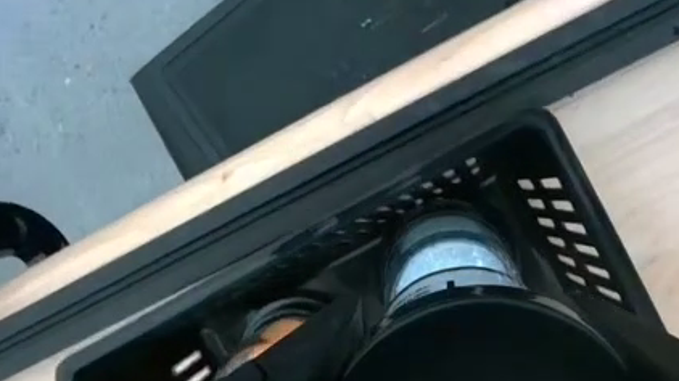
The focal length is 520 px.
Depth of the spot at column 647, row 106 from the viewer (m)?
about 0.156 meters
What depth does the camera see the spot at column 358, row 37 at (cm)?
about 55.1 centimeters
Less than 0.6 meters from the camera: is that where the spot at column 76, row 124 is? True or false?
false
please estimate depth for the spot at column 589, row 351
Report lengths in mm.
about 64 millimeters
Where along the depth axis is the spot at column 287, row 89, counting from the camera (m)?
about 0.574 meters
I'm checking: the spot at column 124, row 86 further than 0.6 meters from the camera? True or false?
true
